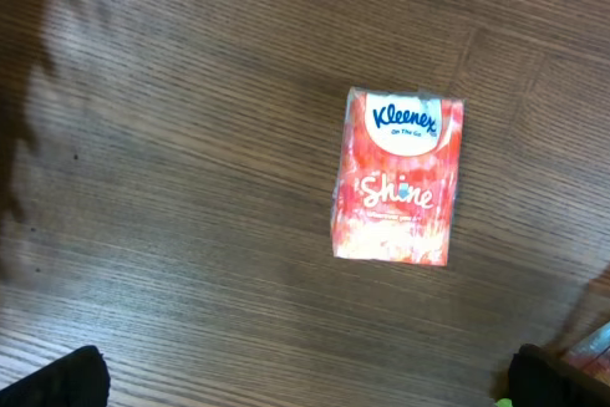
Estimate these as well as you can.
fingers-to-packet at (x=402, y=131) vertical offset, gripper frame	Up by 1.3 inches
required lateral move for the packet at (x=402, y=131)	Right
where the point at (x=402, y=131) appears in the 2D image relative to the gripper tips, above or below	Above
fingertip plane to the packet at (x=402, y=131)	3.9 inches
